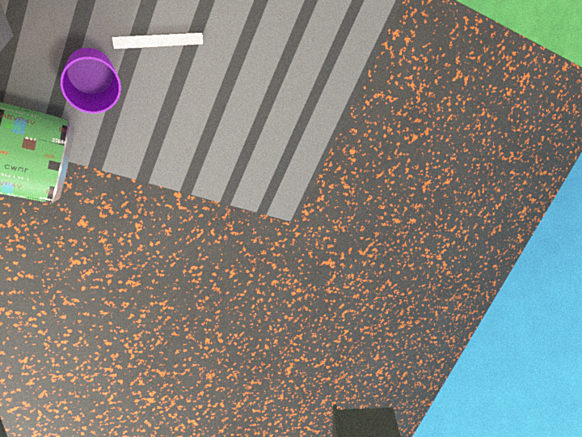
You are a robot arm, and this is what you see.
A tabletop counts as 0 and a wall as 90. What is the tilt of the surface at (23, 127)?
About 54 degrees.
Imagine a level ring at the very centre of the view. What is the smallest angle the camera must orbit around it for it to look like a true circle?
About 35 degrees.
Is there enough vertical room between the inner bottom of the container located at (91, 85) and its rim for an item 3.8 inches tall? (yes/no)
No.
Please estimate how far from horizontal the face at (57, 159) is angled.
About 23 degrees.
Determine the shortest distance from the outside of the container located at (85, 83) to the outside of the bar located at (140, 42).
About 0.3 inches.
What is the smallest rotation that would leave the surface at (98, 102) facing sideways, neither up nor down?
About 2 degrees.
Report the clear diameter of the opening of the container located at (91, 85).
About 1.5 inches.
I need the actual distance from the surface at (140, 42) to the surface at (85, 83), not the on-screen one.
About 2.1 inches.
